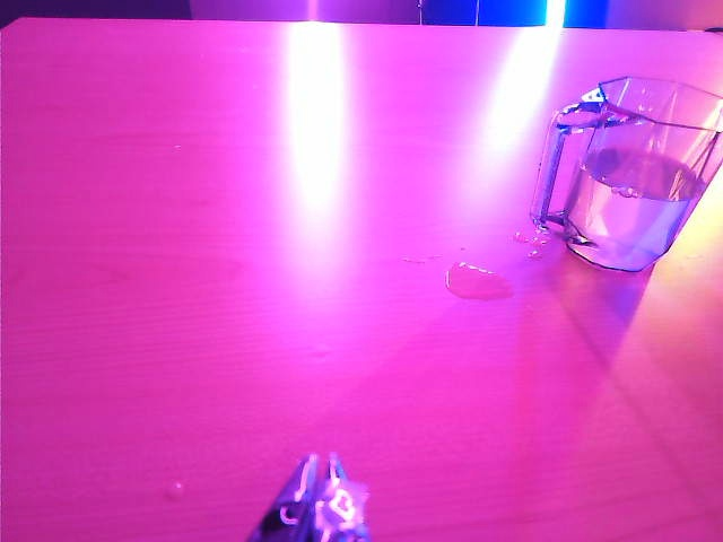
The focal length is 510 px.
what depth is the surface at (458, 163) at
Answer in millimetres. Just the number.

447

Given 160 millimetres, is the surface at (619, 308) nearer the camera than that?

no

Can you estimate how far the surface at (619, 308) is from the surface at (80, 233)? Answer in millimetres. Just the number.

345

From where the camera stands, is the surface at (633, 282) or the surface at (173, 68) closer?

surface at (633, 282)

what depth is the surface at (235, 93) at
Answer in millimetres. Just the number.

552

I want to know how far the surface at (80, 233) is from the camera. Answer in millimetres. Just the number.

341

